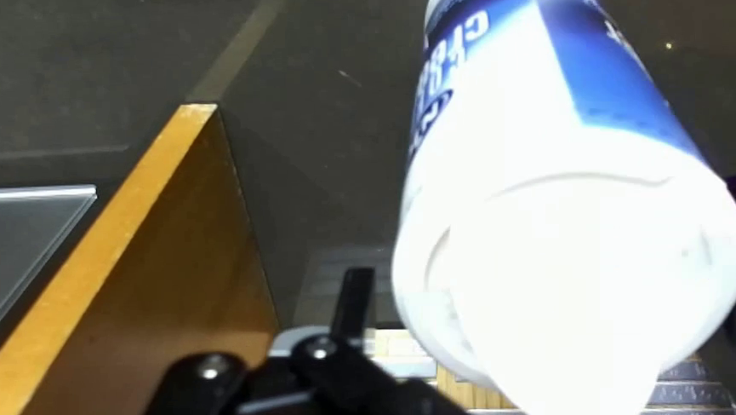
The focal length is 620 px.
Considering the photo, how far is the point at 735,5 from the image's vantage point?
264 mm

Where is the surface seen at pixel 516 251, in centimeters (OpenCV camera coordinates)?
(3.0, 0.9, 12.5)

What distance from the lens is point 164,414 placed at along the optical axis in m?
0.099

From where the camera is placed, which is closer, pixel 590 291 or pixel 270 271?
pixel 590 291

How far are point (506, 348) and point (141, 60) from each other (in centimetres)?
25.4

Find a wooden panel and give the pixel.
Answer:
(160, 281)

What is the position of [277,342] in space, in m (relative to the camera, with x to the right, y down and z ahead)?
(-0.057, 0.086, 0.400)

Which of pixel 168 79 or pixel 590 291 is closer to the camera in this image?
pixel 590 291

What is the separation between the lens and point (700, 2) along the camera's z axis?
26.6cm

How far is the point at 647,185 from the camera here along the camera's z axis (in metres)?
0.118

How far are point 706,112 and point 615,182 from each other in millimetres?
215

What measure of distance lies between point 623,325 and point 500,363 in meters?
0.028

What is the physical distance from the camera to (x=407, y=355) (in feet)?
1.248

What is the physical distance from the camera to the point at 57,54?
1.057ft

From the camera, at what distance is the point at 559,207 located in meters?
0.121

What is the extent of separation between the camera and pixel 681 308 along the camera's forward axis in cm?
12.9

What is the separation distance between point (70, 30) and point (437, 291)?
10.16 inches
